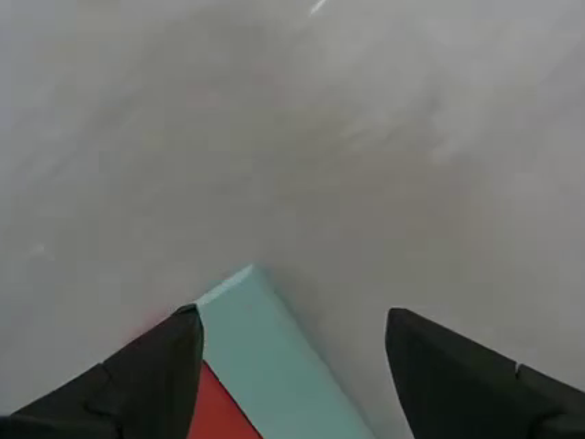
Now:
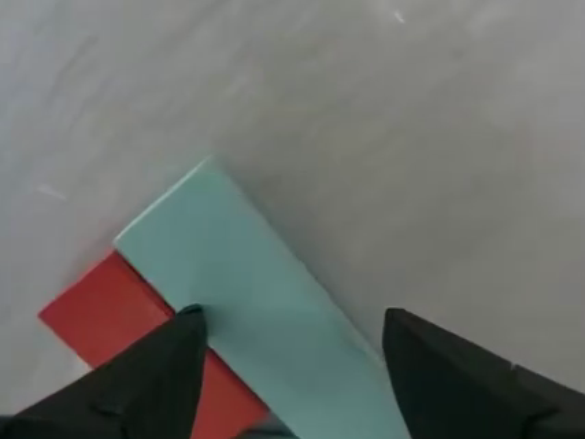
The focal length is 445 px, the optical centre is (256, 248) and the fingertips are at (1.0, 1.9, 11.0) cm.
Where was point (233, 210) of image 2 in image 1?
[266, 307]
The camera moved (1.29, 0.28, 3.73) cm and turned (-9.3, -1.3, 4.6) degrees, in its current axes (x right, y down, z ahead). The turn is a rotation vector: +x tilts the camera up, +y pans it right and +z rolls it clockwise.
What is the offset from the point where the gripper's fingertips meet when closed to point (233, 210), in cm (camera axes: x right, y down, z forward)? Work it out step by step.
In image 1: (266, 307)
Lens distortion: small
Without the rotation = (266, 307) rotated by (9.3, 1.3, -4.6) degrees = (278, 233)
Disparity in x = 278 - 233 = 45 px
Pixels from centre = 278 - 256 = 22 px
Depth = (focal length * move right - pixels from centre * move ahead) / disparity = (445 * 1.29 - 22 * 3.73) / 45 = (574.05 - 82.06) / 45 = 491.99 / 45 = 10.9 cm
Right of the camera = (x - centre x) * depth / focal length = (233 - 256) * 10.9 / 445 = -0.6 cm
Down from the camera = (y - centre y) * depth / focal length = (210 - 248) * 10.9 / 445 = -0.9 cm
From the fingertips = (right, down, depth) - fingertips = (-0.6, -0.9, 10.9) - (1.0, 1.9, 11.0) = (-1.6, -2.8, -0.1) cm
Is that point where the fingertips would close? no
